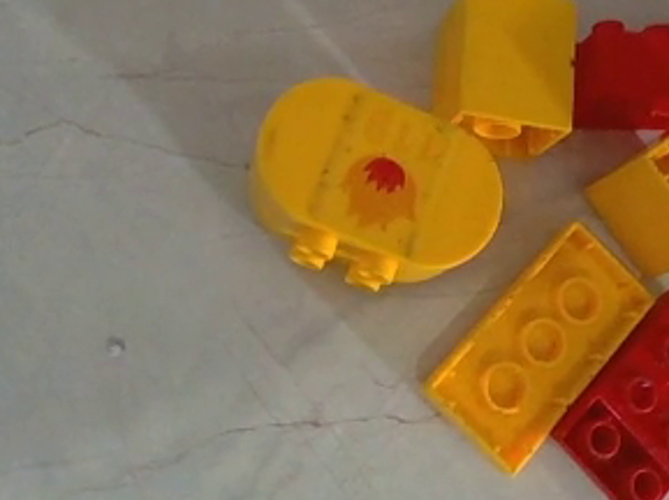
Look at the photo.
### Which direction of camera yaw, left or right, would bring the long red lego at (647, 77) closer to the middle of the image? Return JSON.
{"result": "right"}

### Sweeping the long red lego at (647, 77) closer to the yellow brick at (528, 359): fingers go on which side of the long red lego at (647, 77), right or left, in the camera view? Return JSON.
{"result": "right"}

